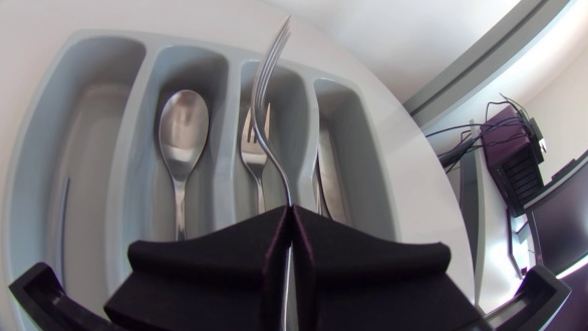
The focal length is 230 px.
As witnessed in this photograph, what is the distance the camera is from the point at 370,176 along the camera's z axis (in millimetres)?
198

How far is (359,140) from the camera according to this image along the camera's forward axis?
21.3 centimetres

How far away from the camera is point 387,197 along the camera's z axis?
0.181 metres

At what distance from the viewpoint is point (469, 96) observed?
31.2cm

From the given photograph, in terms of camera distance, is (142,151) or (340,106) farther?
(340,106)

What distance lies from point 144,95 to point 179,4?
23.6cm

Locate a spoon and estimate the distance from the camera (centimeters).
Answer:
(182,131), 15.4 centimeters

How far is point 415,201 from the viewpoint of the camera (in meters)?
0.288

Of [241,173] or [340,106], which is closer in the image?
[241,173]

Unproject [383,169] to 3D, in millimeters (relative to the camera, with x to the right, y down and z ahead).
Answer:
(79, 4, 190)

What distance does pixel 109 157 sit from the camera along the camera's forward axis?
0.133 metres

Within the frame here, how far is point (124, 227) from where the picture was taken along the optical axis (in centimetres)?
8.8

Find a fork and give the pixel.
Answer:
(261, 92)

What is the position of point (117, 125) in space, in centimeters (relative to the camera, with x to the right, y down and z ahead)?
(-14.4, -3.0, 14.4)

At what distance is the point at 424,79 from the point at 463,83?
1.302ft

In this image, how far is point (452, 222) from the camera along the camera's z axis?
1.046ft

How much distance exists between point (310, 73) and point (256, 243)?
0.550 feet

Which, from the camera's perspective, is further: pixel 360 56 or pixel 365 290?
pixel 360 56

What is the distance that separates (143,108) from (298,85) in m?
0.125
